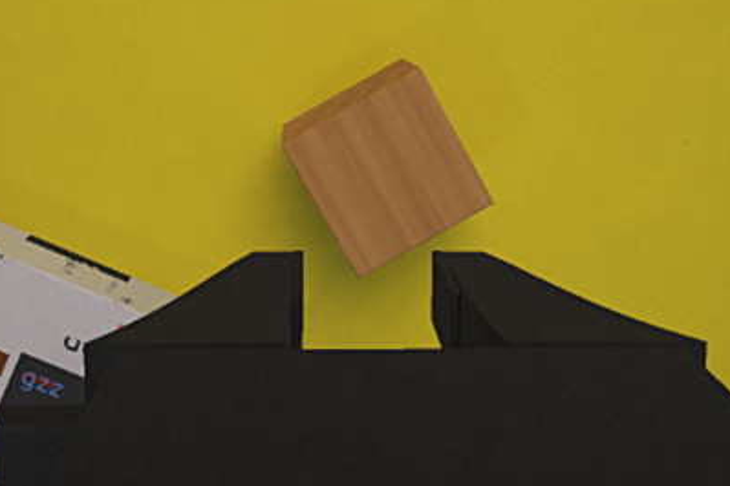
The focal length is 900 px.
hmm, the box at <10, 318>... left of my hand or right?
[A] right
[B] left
[B]

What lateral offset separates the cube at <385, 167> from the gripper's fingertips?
1.1 cm to the right.

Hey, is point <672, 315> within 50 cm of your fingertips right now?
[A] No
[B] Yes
[B]

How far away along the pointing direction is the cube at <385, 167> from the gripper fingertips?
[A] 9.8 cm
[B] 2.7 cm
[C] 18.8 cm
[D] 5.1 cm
[A]

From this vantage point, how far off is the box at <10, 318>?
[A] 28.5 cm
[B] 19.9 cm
[A]

